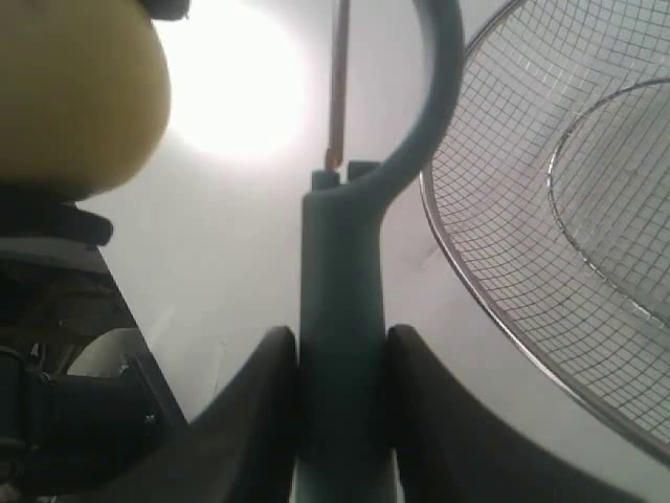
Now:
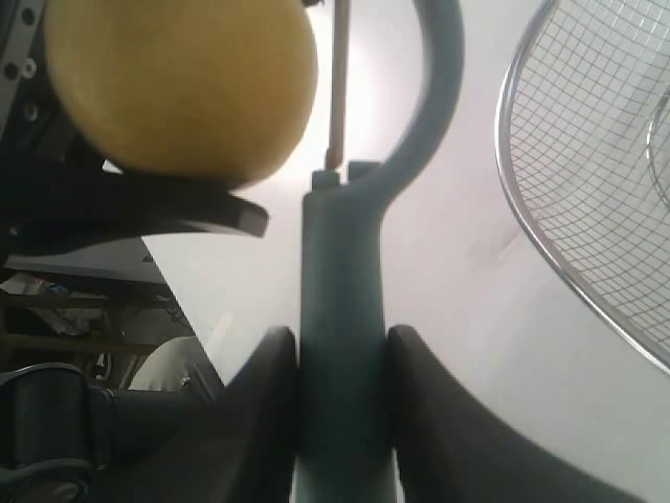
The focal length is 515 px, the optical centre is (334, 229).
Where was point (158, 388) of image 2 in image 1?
[96, 374]
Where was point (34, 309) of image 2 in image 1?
out of view
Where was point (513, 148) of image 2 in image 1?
[435, 169]
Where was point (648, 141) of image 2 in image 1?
[550, 171]
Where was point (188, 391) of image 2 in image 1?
[127, 378]
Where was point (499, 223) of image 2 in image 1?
[424, 234]
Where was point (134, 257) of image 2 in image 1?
[77, 246]
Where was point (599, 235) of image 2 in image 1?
[502, 249]
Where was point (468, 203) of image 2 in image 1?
[399, 214]
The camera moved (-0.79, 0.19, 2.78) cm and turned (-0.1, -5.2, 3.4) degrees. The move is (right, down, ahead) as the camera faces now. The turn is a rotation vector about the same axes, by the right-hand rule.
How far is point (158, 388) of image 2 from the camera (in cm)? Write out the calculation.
Same point in image 1: (96, 374)
Lens distortion: small
With the camera's turn undone = (96, 374) rotated by (0.1, 5.2, -3.4) degrees = (159, 380)
Parallax in y = 380 − 388 = -8 px, too small to triangulate
Estimated depth ≈ 96.6 cm
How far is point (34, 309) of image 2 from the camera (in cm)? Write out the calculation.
Same point in image 1: out of view, so can't triangulate
Estimated depth ≈ 194.9 cm
